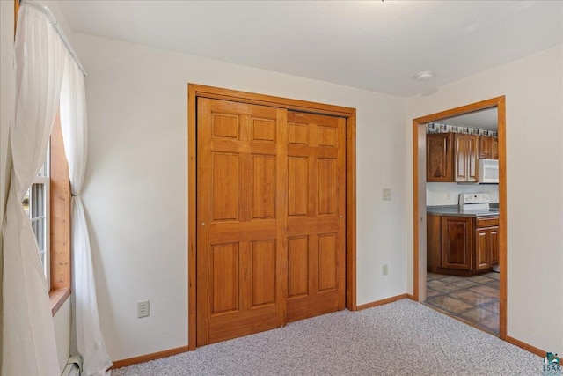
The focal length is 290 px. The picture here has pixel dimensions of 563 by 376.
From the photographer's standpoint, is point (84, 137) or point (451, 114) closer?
point (84, 137)

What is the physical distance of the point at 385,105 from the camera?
326cm

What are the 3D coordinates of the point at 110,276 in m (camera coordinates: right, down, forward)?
(-1.21, 0.62, 2.08)

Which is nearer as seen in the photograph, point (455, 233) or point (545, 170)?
point (545, 170)

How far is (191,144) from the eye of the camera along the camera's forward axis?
2.32 meters

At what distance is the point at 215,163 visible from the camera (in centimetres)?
246

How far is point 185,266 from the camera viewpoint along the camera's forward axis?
90.9 inches

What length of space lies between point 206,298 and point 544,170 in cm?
280

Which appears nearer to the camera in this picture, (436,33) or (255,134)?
(436,33)

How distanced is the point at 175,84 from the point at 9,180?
1.37 m

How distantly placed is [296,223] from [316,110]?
111cm

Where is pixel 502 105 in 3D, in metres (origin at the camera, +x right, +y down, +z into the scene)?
(1.87, -0.70, 2.49)

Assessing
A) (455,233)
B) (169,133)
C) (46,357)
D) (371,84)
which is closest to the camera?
(46,357)

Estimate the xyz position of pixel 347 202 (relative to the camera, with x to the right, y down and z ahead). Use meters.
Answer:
(0.69, 0.16, 3.11)

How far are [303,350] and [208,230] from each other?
1.22m

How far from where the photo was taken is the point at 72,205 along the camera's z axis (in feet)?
6.32

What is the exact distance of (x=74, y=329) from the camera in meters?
1.95

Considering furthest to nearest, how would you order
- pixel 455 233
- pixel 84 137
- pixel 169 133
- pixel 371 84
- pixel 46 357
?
pixel 455 233, pixel 371 84, pixel 169 133, pixel 84 137, pixel 46 357

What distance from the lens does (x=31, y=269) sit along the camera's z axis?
1172 millimetres

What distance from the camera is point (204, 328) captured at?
2.40 metres

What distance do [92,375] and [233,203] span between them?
57.9 inches

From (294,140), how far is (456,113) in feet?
5.29

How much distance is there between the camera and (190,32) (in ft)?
6.50
